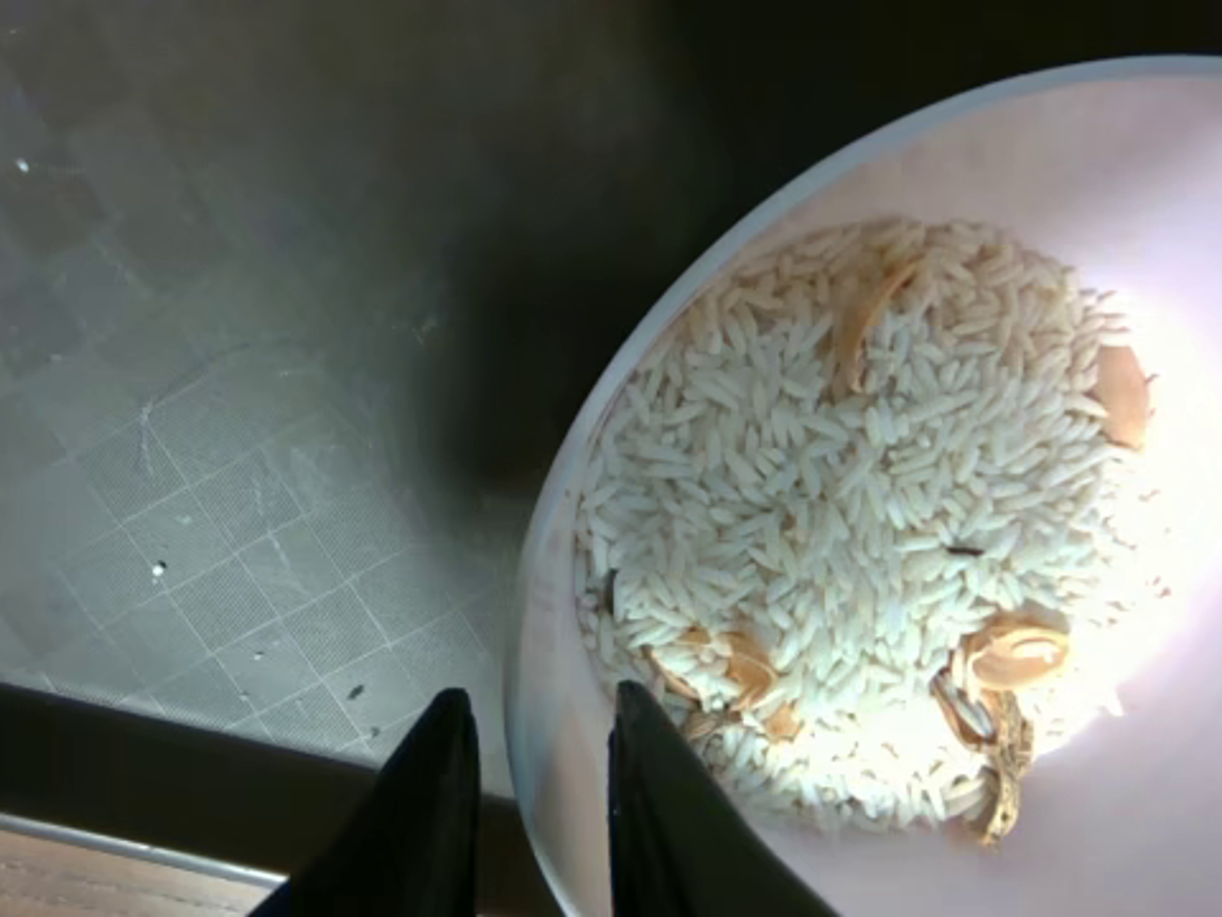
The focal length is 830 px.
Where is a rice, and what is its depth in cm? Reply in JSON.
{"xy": [869, 510], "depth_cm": 11.4}
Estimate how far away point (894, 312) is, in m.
0.11
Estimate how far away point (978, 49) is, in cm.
11.6
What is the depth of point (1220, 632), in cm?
12.0
